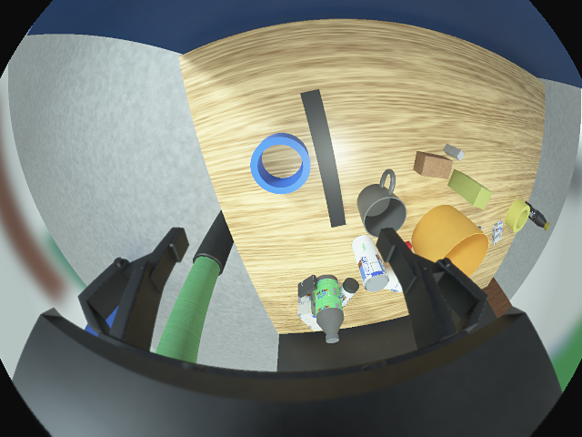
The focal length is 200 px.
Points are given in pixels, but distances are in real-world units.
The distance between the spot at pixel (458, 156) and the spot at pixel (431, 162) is 6.6 centimetres.
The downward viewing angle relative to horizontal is 58 deg.
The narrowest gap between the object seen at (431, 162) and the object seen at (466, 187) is 4.1 centimetres.
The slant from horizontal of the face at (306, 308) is 90 deg.
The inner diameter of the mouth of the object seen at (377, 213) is 8.5 centimetres.
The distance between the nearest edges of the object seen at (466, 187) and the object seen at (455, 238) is 4.0 centimetres.
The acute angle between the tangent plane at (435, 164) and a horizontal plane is 0 deg.
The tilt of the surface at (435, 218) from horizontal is 85 deg.
